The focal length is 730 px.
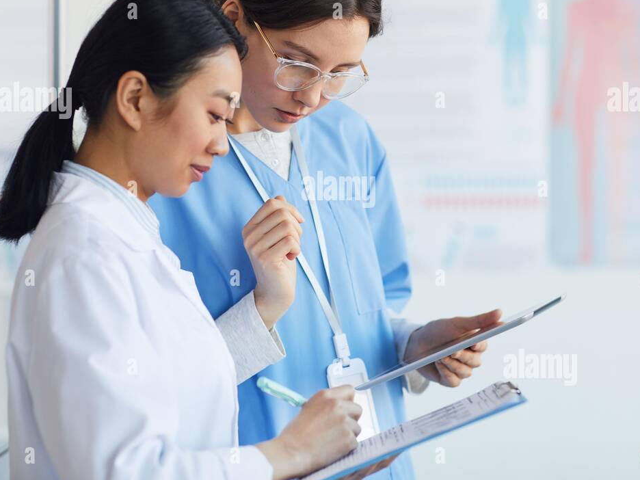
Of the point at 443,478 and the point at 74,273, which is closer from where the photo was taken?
the point at 74,273

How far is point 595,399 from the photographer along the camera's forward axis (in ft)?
9.09

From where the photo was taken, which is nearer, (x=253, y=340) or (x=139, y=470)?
(x=139, y=470)

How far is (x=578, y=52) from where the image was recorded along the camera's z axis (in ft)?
8.66

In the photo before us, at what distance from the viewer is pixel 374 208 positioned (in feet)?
5.12

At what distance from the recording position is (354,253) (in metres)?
1.42

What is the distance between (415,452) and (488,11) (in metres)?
1.66

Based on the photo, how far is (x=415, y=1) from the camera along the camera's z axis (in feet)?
8.57

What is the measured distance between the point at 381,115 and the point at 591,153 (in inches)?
31.0

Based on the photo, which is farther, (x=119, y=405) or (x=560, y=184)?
(x=560, y=184)

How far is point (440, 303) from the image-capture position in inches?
107

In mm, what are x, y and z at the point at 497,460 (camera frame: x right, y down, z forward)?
(680, 844, 2813)

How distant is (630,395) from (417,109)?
135 cm

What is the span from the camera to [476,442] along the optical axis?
2.82 m

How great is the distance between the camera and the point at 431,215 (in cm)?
269

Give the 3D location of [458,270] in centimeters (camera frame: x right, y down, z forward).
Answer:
(51, 11, 271)

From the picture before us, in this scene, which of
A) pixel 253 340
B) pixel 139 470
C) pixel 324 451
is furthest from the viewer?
pixel 253 340

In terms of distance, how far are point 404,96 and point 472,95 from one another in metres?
0.25

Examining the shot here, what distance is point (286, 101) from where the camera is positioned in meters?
1.23

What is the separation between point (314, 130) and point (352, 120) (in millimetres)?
102

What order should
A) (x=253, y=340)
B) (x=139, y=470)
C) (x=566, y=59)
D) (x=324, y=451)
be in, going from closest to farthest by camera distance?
(x=139, y=470) → (x=324, y=451) → (x=253, y=340) → (x=566, y=59)

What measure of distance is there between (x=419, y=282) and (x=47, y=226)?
1.99 meters

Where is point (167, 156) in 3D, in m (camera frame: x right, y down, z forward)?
(-0.19, -0.11, 0.93)
